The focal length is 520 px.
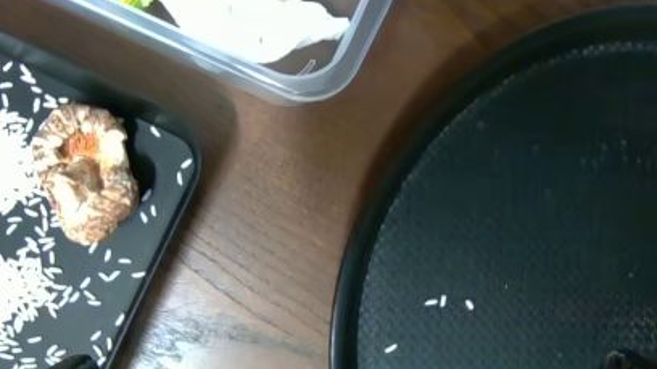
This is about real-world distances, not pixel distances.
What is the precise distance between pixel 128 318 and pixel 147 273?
0.02 meters

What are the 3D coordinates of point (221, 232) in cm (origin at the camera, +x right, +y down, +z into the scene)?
(-5.4, 2.5, 27.0)

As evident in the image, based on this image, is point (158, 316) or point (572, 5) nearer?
point (158, 316)

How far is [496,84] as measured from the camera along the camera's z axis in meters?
0.28

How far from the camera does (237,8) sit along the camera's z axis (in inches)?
9.80

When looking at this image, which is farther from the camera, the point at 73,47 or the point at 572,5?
the point at 572,5

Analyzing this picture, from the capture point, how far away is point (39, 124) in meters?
0.26

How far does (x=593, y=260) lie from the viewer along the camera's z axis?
28.2cm

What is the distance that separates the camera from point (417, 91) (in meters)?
0.28

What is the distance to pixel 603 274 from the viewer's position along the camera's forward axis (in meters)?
0.28

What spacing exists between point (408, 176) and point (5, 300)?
209mm

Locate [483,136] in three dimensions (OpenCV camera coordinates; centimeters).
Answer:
(8.4, -2.6, 27.8)

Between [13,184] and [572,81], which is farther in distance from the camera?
[572,81]

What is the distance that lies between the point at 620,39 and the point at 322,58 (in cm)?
16.7

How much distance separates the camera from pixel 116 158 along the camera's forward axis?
0.827 feet

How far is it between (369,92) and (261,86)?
0.06 m

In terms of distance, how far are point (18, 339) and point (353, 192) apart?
0.591ft

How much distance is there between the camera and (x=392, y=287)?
10.72 inches

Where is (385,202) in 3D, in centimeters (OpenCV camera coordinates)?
(3.0, 0.9, 27.0)

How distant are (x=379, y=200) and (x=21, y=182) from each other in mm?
176

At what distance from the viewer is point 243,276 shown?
0.888 ft
